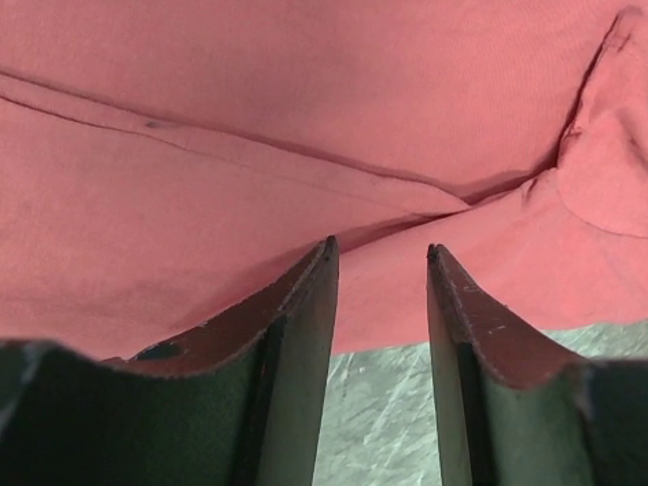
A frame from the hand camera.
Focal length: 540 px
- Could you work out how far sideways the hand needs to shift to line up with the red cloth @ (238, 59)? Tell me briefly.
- It comes to 0.054m left.
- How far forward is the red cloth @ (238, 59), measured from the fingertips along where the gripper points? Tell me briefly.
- 0.076m or so.
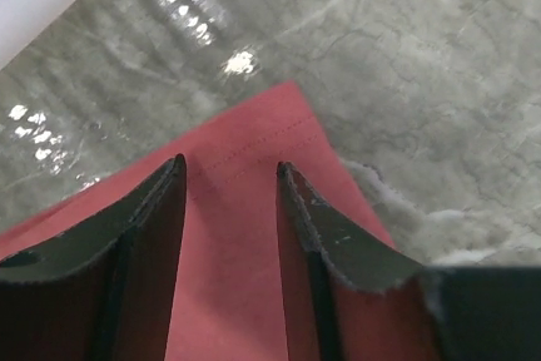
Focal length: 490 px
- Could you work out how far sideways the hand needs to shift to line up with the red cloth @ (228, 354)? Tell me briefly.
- It comes to 0.001m left.
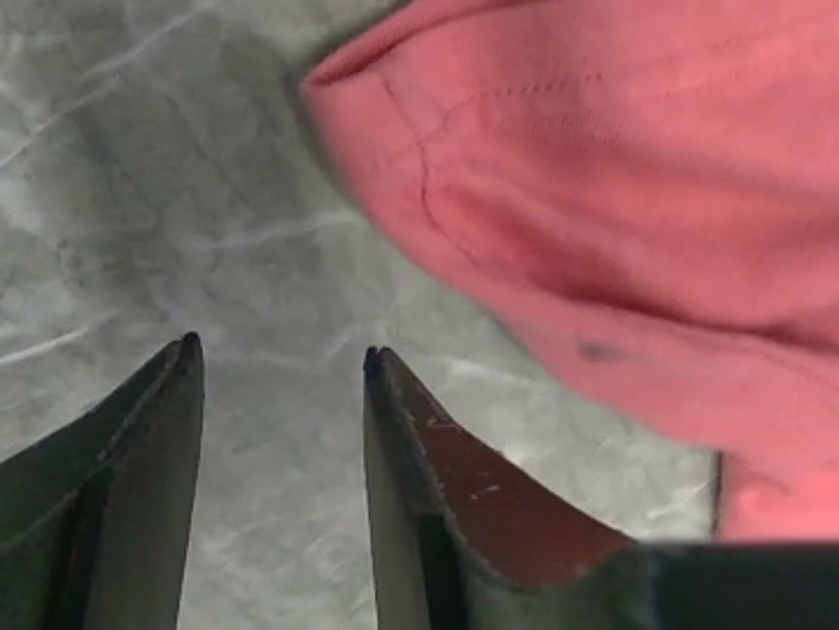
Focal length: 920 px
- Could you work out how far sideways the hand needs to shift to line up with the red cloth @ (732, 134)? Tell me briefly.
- It comes to 0.081m right.
